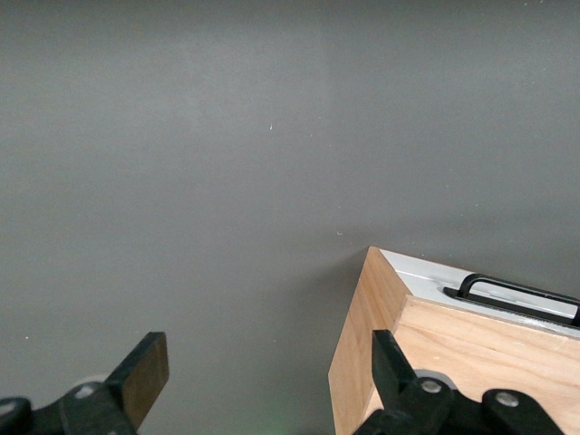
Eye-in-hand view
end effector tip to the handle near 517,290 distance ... 39.4 cm
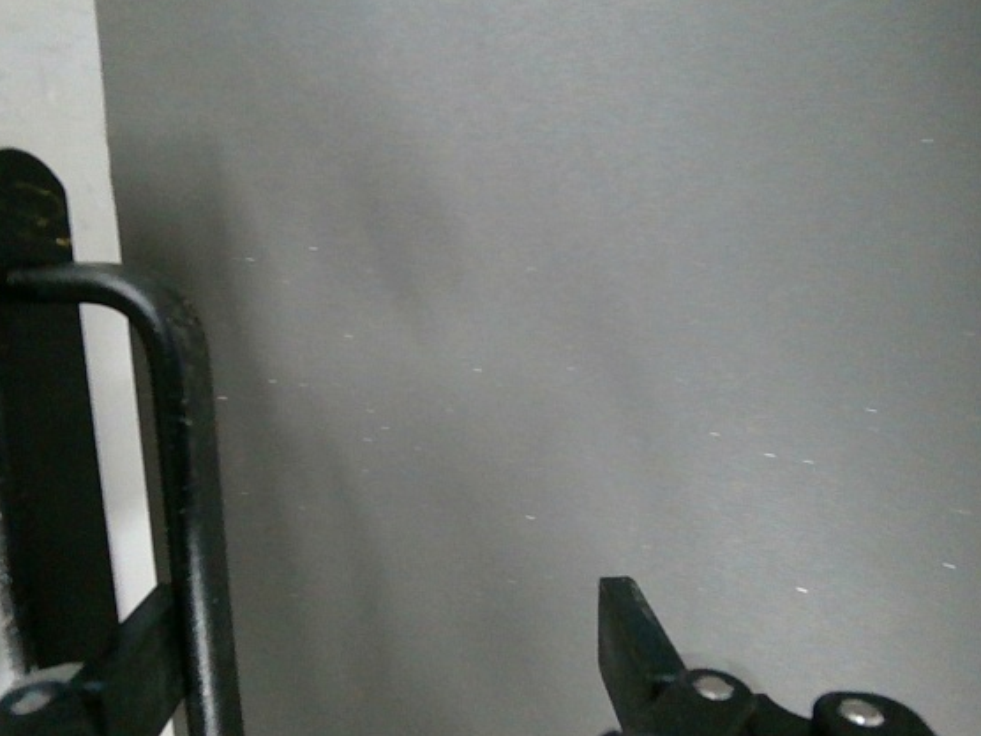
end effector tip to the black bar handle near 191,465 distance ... 6.5 cm
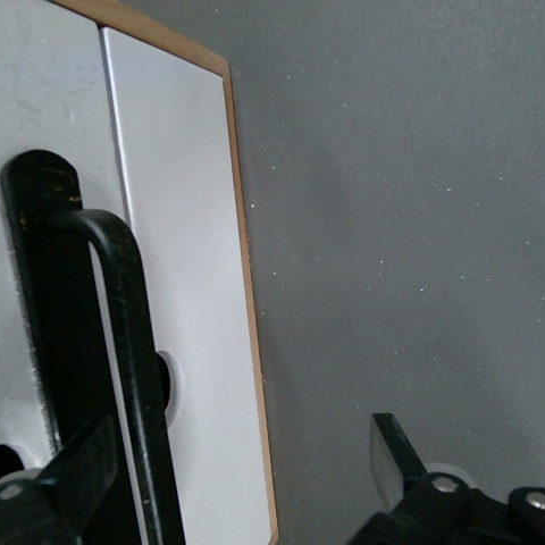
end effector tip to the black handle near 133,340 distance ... 5.8 cm
